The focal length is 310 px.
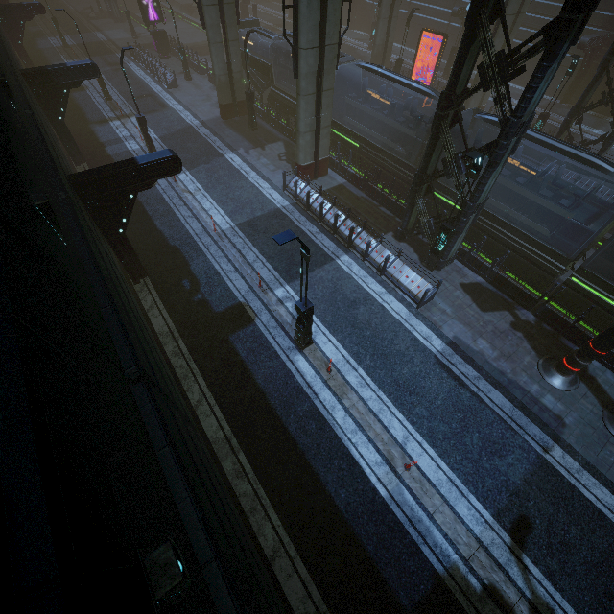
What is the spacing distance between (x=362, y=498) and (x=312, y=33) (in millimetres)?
18345

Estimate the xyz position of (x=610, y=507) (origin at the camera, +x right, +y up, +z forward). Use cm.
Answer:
(902, -594, 912)

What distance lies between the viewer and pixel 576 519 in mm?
8906

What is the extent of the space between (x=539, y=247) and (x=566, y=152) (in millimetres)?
3722

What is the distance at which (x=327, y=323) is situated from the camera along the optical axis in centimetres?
1280

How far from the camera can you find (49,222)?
520 cm

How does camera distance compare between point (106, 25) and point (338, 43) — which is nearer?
point (338, 43)

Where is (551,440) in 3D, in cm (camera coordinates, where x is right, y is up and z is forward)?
(812, -445, 1021)

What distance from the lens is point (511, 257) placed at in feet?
47.6

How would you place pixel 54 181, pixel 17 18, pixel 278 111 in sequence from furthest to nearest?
pixel 17 18
pixel 278 111
pixel 54 181

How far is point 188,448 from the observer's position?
5258mm

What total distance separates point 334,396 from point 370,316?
394 cm

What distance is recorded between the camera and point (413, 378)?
1143 cm

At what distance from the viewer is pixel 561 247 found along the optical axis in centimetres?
1402

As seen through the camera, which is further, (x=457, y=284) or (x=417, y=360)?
(x=457, y=284)

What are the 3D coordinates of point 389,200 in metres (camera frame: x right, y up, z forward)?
(4.62, 5.97, 17.30)

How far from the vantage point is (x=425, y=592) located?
25.8 feet

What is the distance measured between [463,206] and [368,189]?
7219 mm

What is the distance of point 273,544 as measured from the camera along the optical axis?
8.38 meters

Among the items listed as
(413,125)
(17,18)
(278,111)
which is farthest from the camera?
(17,18)

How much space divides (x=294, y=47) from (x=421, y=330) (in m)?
13.7

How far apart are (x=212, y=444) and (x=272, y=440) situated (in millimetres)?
1935

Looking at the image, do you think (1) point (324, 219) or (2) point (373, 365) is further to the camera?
(1) point (324, 219)
